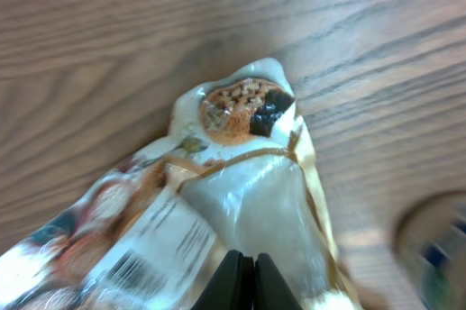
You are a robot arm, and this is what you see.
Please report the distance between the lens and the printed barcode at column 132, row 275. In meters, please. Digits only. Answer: 0.126
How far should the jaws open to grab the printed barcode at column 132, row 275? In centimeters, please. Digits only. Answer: 1.6
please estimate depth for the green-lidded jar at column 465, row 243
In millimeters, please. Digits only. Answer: 124
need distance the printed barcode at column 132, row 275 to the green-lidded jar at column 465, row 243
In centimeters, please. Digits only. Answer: 14.4
